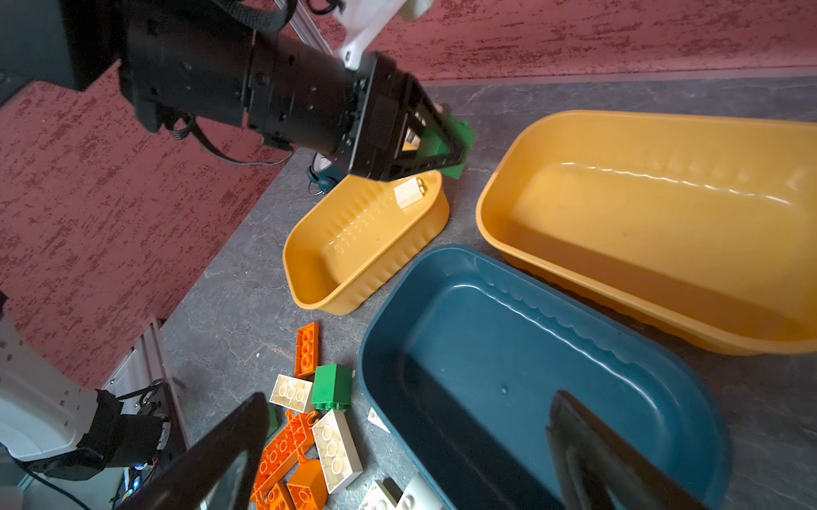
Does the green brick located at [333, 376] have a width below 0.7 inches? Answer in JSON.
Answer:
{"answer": false}
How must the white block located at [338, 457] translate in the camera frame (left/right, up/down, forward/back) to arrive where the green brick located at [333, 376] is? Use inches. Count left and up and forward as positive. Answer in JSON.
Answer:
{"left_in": 0.6, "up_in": 2.5, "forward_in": 1.4}
